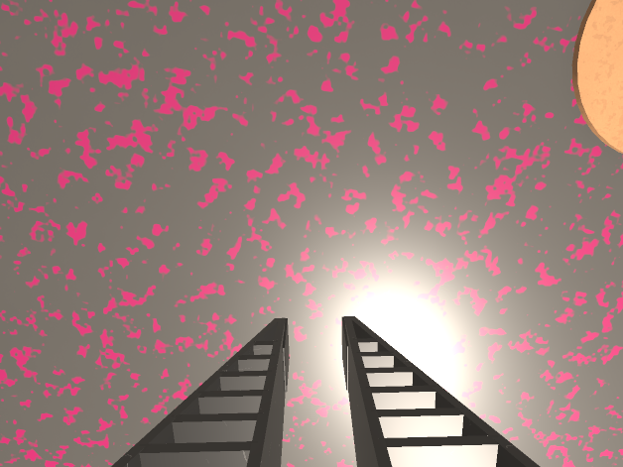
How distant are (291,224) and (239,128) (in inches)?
2.06

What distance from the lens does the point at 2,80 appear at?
196mm

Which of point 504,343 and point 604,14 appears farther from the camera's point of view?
point 504,343

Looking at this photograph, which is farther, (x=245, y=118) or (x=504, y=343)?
(x=504, y=343)

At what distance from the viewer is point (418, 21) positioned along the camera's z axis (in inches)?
7.56

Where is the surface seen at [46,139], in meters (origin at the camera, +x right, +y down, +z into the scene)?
(-0.124, -0.044, 0.204)

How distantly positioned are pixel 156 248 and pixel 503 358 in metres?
0.196

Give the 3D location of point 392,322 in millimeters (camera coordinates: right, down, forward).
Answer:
(44, 48, 236)

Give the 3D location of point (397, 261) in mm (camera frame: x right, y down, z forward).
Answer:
(44, 14, 225)

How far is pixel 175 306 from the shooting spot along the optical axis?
23.1 centimetres

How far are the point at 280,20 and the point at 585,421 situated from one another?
0.907 ft

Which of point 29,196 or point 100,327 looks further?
point 100,327

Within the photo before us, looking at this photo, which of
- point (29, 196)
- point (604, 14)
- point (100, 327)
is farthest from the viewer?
point (100, 327)

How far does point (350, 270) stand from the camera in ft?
0.743

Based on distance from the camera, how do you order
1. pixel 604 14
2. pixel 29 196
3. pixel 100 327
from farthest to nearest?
1. pixel 100 327
2. pixel 29 196
3. pixel 604 14

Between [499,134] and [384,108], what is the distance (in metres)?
0.056

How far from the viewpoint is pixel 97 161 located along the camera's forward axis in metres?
0.207

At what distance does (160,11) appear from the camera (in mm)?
189

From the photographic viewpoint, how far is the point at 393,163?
8.28 inches

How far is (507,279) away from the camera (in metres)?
0.230

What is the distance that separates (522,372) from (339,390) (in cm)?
10.3

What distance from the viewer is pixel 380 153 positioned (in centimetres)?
20.9

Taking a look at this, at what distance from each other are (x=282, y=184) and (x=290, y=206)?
11mm
